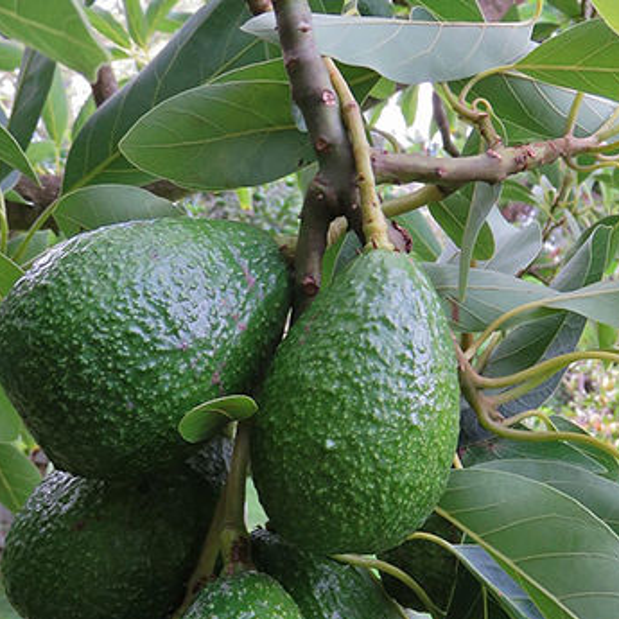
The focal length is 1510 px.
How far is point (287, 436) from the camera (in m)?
0.491
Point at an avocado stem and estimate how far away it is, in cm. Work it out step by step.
Pixel: (361, 164)
Endpoints: (332, 60), (383, 248)
Size in the image = sqrt((383 - 332)^2 + (248 - 60)^2) = 195 px
Physical size ≈ 6.6 cm
Depth = focal length * physical size / size in the image = 1510 * 6.6 / 195 = 51.1 cm
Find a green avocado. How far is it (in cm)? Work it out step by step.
Pixel: (359, 411)
Endpoints: (327, 551), (395, 253)
Size in the image = sqrt((395 - 327)^2 + (551 - 253)^2) = 306 px
Physical size ≈ 10.0 cm
Depth = focal length * physical size / size in the image = 1510 * 10.0 / 306 = 49.3 cm
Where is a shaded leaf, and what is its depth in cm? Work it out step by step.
Pixel: (409, 45)
Endpoints: (244, 27), (524, 49)
Size in the image = sqrt((524 - 244)^2 + (49 - 27)^2) = 281 px
Physical size ≈ 9.8 cm
Depth = focal length * physical size / size in the image = 1510 * 9.8 / 281 = 52.7 cm
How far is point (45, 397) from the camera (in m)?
0.500
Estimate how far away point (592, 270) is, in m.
0.678
